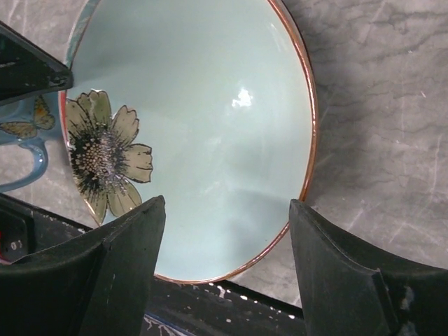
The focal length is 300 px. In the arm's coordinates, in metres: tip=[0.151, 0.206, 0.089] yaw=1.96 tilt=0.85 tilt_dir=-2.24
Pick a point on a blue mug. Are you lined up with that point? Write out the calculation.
Blue mug: pixel (22, 124)
Where the gripper would land if it went straight down: (259, 189)
Offset right in the picture ≈ -0.223 m
Offset up in the picture ≈ 0.039 m
Picture right, in the arm's axes = (cos(yaw), sin(yaw)) = (cos(1.96), sin(1.96)) = (-0.379, 0.925)
Picture up, in the arm's axes = (-sin(yaw), cos(yaw)) = (-0.925, -0.379)
Move = offset right × picture right + offset up × picture up = -0.223 × (-0.379, 0.925) + 0.039 × (-0.925, -0.379) = (0.048, -0.221) m
Goal = tip + move = (0.151, 0.206) + (0.048, -0.221) = (0.199, -0.015) m
Distance to move = √(0.048² + (-0.221)²) = 0.226 m
Lined up (within 0.02 m)? 0.226 ≥ 0.02, so no
